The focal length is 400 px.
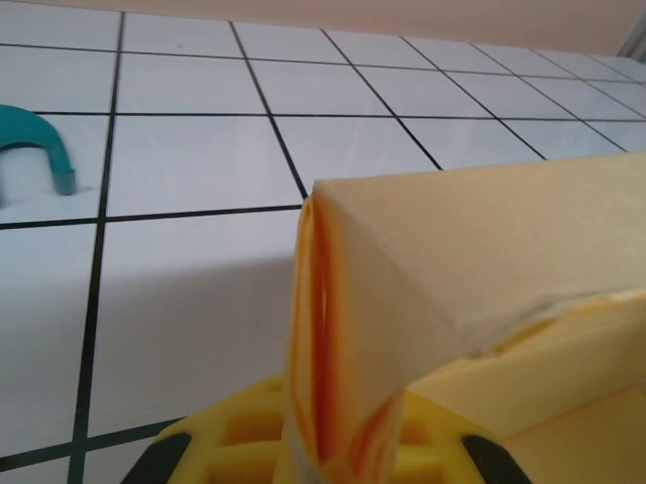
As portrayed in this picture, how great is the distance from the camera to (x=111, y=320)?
0.146 meters

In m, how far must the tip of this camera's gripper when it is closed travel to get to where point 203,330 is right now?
0.072

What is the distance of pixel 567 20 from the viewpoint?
56.5cm

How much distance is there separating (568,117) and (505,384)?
1.160 ft

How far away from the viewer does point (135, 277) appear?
0.161 m

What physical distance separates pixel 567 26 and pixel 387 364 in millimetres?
699

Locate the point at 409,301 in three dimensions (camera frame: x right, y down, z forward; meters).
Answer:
(0.014, 0.009, 0.065)

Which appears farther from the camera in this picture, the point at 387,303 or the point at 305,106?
the point at 305,106

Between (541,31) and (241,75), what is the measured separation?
0.480 meters

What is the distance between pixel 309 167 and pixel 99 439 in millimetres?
171

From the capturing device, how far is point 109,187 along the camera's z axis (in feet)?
0.649

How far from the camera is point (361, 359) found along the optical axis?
0.072m

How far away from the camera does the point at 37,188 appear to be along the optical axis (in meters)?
0.188

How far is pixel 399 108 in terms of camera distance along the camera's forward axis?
0.323m

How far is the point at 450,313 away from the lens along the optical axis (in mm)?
60

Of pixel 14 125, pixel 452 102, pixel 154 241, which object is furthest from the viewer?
pixel 452 102

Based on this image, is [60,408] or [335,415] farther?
[60,408]

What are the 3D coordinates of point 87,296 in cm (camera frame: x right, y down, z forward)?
(-8.9, 2.0, 15.1)

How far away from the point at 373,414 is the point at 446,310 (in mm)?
21

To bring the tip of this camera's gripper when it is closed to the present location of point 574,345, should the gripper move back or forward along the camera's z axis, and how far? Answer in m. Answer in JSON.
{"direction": "forward", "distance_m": 0.026}

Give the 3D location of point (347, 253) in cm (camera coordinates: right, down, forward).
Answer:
(0.6, 0.2, 8.3)

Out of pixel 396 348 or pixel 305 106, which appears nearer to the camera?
pixel 396 348

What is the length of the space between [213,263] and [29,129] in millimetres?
132

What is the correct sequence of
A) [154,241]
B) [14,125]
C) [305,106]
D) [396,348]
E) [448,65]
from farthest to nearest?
1. [448,65]
2. [305,106]
3. [14,125]
4. [154,241]
5. [396,348]

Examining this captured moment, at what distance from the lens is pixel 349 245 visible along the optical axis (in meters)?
0.083

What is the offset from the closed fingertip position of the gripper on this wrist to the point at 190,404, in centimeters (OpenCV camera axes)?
(-4.4, 1.8, 3.5)

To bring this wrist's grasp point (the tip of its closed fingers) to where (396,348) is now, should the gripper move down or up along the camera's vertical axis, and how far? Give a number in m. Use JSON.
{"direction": "up", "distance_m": 0.017}
